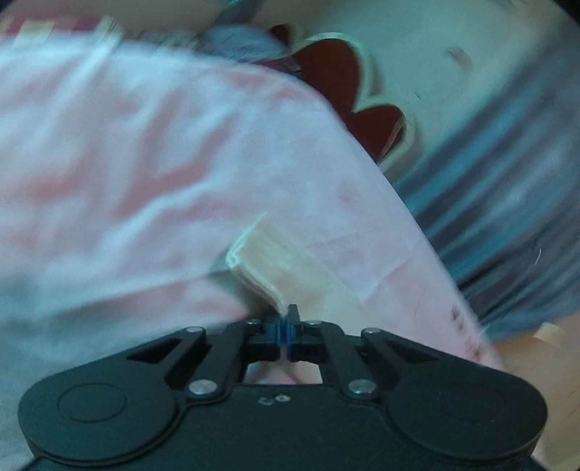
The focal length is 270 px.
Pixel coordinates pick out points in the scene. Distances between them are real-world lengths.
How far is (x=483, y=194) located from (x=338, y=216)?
4.476 ft

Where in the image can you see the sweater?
(261, 250)

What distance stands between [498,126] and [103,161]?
62.51 inches

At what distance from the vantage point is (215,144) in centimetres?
18.6

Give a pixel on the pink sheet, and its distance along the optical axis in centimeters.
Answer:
(127, 152), 13.1 centimeters

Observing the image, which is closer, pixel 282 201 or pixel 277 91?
pixel 282 201

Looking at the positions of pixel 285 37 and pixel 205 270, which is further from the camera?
pixel 285 37

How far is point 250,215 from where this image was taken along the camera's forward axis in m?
0.172

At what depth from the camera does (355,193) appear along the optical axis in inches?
11.13

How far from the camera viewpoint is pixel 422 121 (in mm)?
1261

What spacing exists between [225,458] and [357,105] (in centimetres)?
169.2

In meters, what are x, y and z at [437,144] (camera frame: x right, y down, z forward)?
(0.847, -0.554, 1.224)

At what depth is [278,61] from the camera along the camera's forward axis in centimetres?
122.4

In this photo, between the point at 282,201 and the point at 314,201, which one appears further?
the point at 314,201

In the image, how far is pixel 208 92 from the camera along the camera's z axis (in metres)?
0.216

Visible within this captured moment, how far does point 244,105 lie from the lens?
244 millimetres

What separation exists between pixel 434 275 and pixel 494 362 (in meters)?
0.258

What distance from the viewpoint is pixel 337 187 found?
265 millimetres

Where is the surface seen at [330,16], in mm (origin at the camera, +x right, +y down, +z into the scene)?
(322, -1559, 1322)
